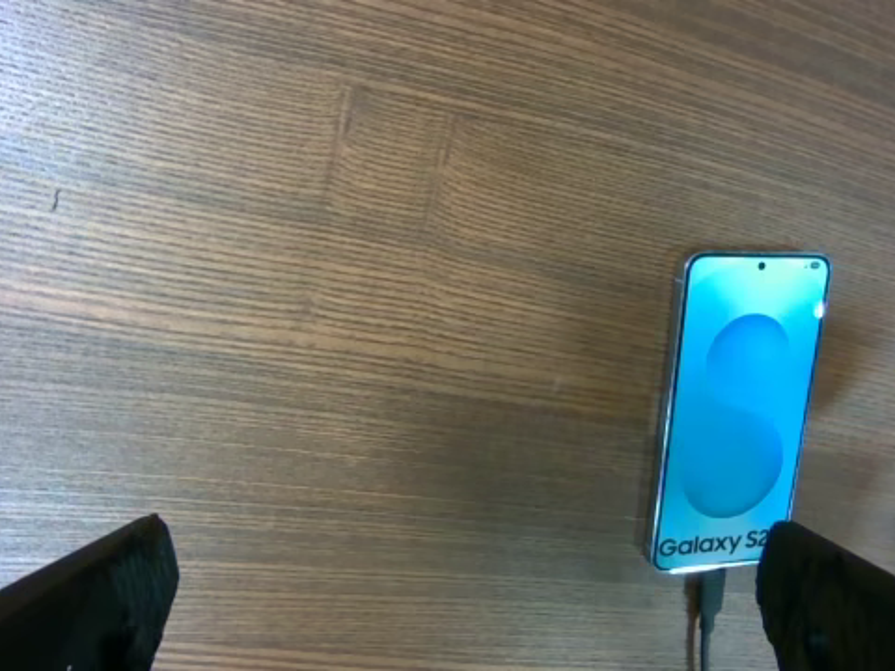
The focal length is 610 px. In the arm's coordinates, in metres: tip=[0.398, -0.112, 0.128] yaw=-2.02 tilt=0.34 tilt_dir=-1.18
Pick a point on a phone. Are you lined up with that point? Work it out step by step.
Phone: at (756, 295)
Where the gripper would land: (388, 351)
Gap right in the picture ≈ 0.152 m
Gap up in the picture ≈ 0.019 m
Picture right, in the arm's axes = (cos(yaw), sin(yaw)) = (cos(-2.02), sin(-2.02)) = (-0.434, -0.901)
Picture up, in the arm's axes = (-sin(yaw), cos(yaw)) = (0.901, -0.434)
Move = gap right · picture right + gap up · picture up = 0.152 · (-0.434, -0.901) + 0.019 · (0.901, -0.434) = (-0.049, -0.145) m
New position = tip + move = (0.398, -0.112) + (-0.049, -0.145) = (0.349, -0.257) m
Length of the move = √((-0.049)² + (-0.145)²) = 0.153 m
Lined up (within 0.02 m)? 0.153 ≥ 0.02, so no
